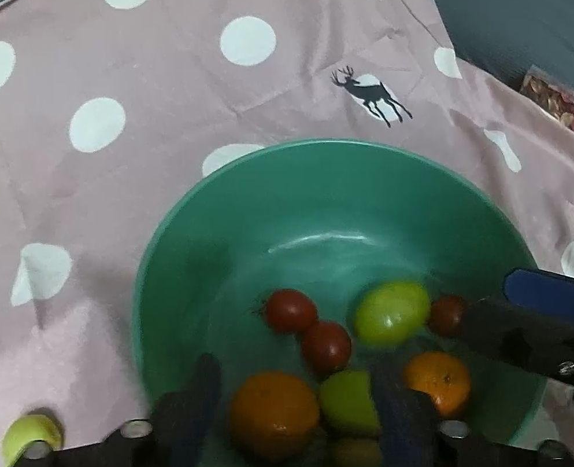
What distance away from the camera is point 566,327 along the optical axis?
0.076m

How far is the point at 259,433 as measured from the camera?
0.145 m

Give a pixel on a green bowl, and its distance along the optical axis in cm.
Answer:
(330, 196), 24.1 cm

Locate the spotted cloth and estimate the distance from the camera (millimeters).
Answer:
[127,219], 282 millimeters

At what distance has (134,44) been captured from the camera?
0.360 m

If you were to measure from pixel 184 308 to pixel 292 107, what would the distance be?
27.2 cm

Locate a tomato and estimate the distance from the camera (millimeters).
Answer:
(446, 315), 201 millimeters

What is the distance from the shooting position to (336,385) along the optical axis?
0.555 feet

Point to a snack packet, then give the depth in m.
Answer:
(560, 102), 0.376 m

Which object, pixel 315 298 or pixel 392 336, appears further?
pixel 315 298

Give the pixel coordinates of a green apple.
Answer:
(30, 437)

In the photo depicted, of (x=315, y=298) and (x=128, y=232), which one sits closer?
(x=315, y=298)

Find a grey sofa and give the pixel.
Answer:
(560,17)

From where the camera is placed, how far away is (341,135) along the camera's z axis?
0.366 meters

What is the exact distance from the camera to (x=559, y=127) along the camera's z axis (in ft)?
1.271

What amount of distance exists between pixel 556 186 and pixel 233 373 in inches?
16.87

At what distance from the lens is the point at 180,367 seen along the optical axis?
16.3 cm

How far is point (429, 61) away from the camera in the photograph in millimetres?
447

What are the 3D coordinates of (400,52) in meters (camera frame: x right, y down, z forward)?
(0.150, -0.246, 0.419)

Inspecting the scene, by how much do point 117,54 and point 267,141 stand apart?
22.3 cm

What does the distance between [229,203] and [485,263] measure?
16.2 cm

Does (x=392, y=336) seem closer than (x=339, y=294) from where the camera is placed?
Yes

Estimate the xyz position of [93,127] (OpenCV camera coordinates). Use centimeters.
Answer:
(-21.6, -12.3, 34.6)
